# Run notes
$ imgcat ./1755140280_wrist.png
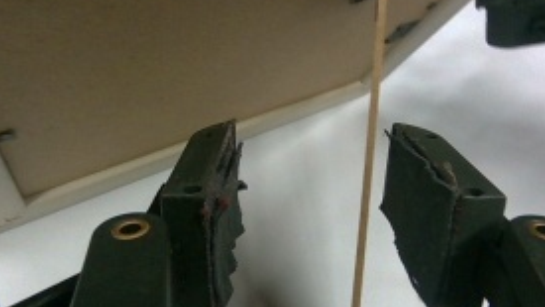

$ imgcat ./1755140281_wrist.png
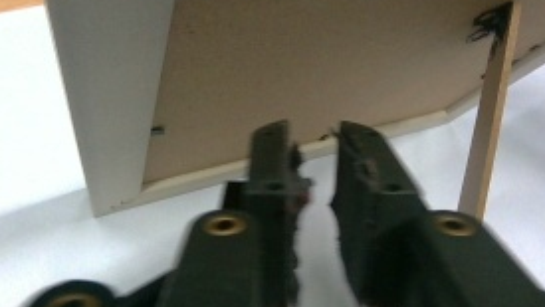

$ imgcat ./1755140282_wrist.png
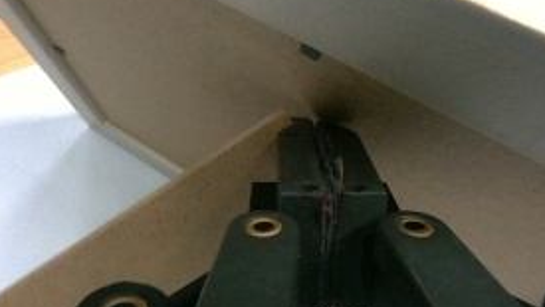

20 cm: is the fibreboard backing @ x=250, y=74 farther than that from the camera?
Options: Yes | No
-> No
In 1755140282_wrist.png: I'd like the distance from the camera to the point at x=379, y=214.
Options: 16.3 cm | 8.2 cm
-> 8.2 cm
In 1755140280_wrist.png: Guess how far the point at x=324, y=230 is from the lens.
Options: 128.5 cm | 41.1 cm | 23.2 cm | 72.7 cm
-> 23.2 cm
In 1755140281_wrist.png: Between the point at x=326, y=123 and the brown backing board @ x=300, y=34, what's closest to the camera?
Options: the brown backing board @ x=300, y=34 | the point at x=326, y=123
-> the brown backing board @ x=300, y=34
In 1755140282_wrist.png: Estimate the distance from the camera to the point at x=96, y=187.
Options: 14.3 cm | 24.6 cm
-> 24.6 cm
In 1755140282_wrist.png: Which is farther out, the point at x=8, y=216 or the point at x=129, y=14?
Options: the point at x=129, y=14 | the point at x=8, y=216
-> the point at x=8, y=216
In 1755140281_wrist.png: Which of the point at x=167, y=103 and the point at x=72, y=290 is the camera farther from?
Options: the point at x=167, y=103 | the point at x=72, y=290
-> the point at x=167, y=103
